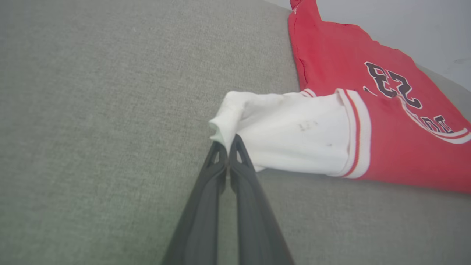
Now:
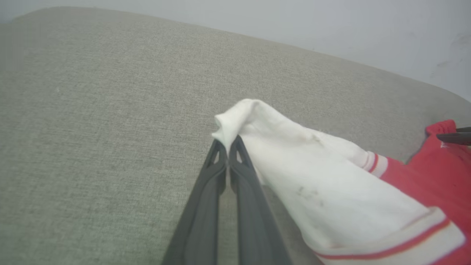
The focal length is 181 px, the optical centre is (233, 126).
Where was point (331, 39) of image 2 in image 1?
[360, 22]
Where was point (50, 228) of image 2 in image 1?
[154, 136]
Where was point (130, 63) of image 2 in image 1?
[191, 16]
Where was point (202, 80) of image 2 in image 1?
[256, 40]
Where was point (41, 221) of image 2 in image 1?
[145, 131]
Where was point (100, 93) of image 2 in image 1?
[172, 38]
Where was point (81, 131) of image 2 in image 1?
[165, 66]
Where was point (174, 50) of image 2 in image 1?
[226, 10]
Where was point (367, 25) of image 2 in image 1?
[397, 11]
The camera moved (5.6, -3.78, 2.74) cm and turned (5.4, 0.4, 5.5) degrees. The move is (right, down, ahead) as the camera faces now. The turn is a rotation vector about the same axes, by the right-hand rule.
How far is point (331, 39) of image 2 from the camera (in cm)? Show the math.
Match in image 1: (360, 22)
Lens distortion: too large to triangulate
Depth ~ 53.2 cm
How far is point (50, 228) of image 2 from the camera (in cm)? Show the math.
Match in image 1: (154, 136)
Lens distortion: too large to triangulate
Depth ~ 10.6 cm
